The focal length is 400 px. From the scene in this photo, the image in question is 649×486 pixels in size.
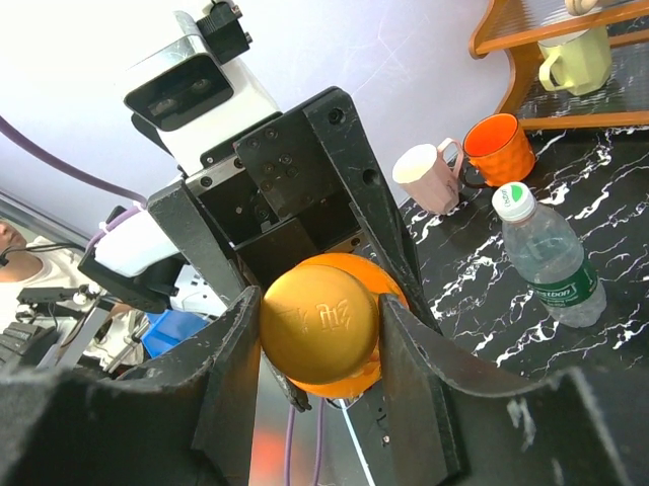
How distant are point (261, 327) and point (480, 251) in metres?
0.553

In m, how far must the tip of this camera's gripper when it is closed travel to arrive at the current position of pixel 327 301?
0.020

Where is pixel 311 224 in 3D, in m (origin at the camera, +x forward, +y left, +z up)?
(0.225, 0.009, 0.013)

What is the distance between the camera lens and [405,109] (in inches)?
30.04

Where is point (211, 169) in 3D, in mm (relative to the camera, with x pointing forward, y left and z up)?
(201, 59, 40)

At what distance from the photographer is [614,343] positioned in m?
0.434

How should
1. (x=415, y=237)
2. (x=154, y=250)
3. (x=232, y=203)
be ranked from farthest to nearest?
(x=415, y=237) > (x=154, y=250) > (x=232, y=203)

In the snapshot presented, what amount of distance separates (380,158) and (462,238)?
0.251m

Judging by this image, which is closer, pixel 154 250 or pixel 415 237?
pixel 154 250

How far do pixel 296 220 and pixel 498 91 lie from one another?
74.4 centimetres

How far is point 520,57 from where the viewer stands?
68.8 cm

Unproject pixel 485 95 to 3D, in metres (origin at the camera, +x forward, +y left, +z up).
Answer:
(0.794, -0.316, 0.306)

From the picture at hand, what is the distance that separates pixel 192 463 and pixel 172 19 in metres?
0.164

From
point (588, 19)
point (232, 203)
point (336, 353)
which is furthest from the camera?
point (588, 19)

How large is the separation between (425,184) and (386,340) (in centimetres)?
55.3

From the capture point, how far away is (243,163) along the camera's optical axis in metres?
0.198

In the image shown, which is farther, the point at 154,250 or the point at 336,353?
the point at 154,250

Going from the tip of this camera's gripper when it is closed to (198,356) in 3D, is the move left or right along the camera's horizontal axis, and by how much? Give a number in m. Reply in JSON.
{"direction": "left", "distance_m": 0.026}

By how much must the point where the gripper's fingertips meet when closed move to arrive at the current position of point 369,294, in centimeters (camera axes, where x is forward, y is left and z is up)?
(-1.5, -1.6, 0.4)

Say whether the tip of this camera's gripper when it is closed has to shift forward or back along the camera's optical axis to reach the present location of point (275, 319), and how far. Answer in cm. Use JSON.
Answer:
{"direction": "back", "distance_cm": 1.9}

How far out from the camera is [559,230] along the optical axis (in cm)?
36.4

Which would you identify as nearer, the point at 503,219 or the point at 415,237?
the point at 503,219

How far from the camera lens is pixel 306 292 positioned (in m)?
0.130

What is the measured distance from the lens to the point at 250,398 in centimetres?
11.2

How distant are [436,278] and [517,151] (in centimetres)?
23.2

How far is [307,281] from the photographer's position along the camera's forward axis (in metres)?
0.131

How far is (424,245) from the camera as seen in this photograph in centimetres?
70.4
